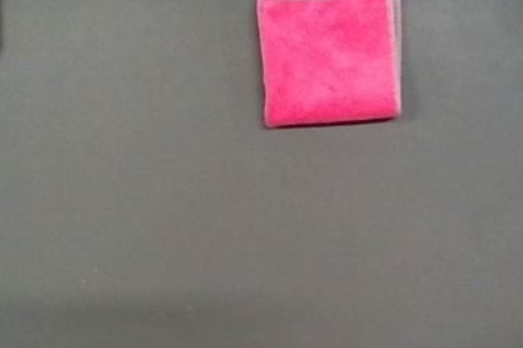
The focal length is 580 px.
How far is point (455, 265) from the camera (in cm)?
54.5
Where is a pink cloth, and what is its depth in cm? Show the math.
Location: (331, 34)
Opposite edges: (263, 55), (399, 46)
Span in pixels = sqrt((399 - 263)^2 + (55 - 46)^2) = 136 px
Physical span ≈ 11.9 cm
Depth = focal length * physical span / span in pixels = 580 * 11.9 / 136 = 50.8 cm
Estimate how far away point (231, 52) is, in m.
0.523
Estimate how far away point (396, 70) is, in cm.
50.0
